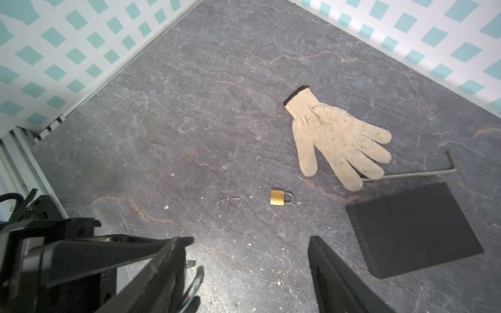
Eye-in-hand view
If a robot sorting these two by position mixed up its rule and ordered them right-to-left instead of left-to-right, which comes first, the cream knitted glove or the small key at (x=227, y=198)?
the cream knitted glove
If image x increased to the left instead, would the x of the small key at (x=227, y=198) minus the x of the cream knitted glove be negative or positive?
positive
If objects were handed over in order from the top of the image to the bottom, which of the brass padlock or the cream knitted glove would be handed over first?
the cream knitted glove
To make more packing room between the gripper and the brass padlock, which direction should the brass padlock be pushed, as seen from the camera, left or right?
right
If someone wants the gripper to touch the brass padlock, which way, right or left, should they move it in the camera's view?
right
